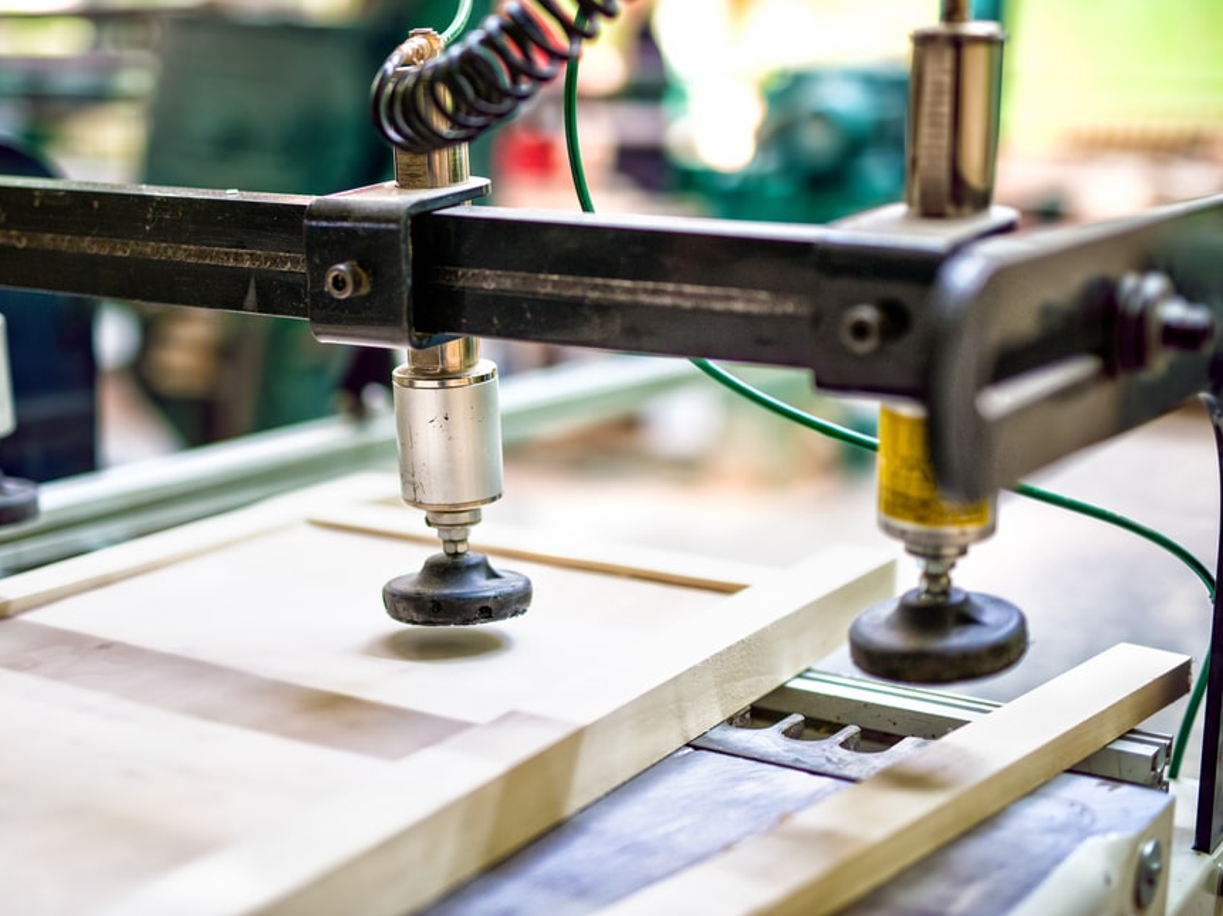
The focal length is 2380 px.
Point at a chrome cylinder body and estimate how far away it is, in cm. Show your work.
Position in the image: (953, 118)
Edge pixels: (946, 216), (960, 23)
Span in the image = sqrt((960 - 946)^2 + (216 - 23)^2) = 194 px
Real span ≈ 6.3 cm
Distance = focal length * real span / span in the image = 2380 * 6.3 / 194 = 77.3 cm
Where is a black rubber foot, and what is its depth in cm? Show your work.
Position in the image: (938, 638)
Edge pixels: (848, 644), (1024, 632)
Span in the image = sqrt((1024 - 848)^2 + (644 - 632)^2) = 176 px
Real span ≈ 6.0 cm
Distance = focal length * real span / span in the image = 2380 * 6.0 / 176 = 81.1 cm
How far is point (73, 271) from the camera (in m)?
0.95
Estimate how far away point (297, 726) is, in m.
0.87
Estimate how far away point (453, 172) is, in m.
0.88
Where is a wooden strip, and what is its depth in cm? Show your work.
Position in the image: (561, 550)
Edge pixels: (310, 520), (779, 571)
Span in the image = sqrt((779 - 310)^2 + (571 - 520)^2) = 472 px
Real span ≈ 21.2 cm
Distance = focal length * real span / span in the image = 2380 * 21.2 / 472 = 106.9 cm
